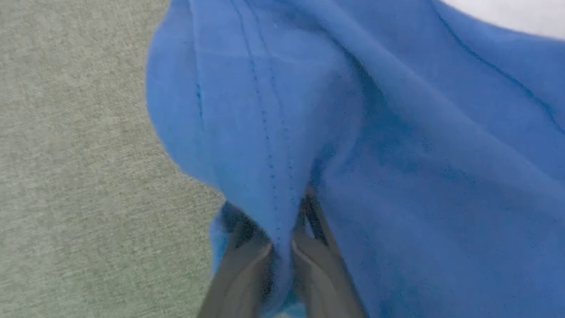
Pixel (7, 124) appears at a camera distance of 0.14 m.
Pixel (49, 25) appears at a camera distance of 0.15 m.
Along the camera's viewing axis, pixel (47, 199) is 0.13 m out.
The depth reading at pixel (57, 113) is 0.14 m.
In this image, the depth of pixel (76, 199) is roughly 0.13 m.
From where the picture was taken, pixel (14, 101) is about 0.14 m away.
